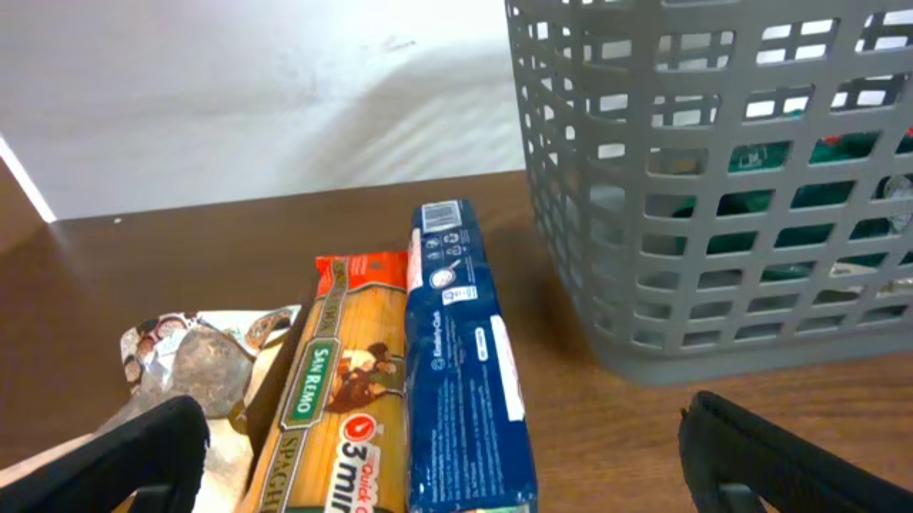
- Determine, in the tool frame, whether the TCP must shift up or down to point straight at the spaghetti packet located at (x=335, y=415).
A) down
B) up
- A) down
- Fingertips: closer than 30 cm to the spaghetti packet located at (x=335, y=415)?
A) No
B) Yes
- B) Yes
